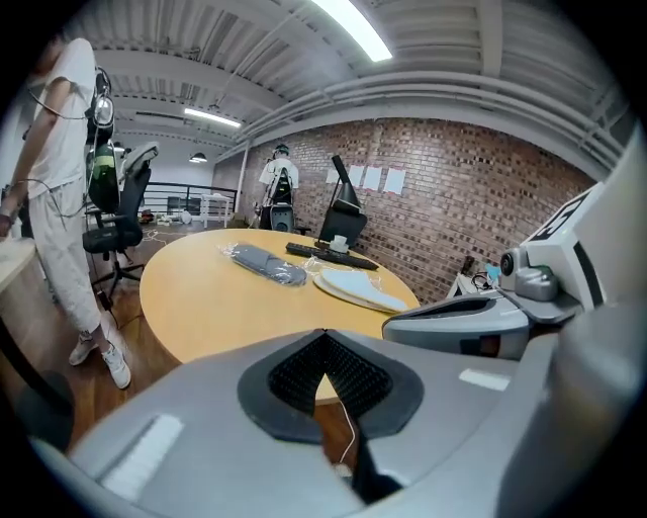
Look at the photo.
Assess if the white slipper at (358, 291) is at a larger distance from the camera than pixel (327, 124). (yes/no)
No

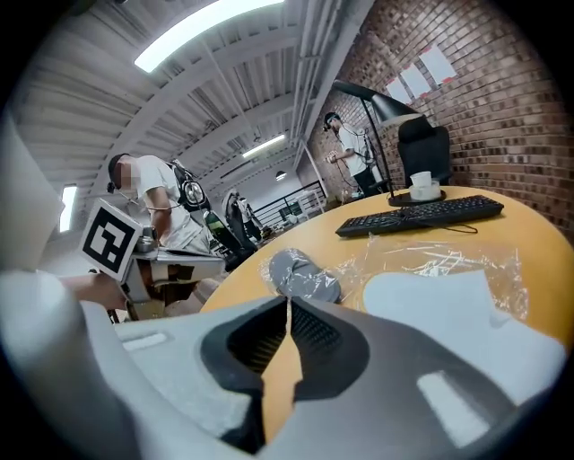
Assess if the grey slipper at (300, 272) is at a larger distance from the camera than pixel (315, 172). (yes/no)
No

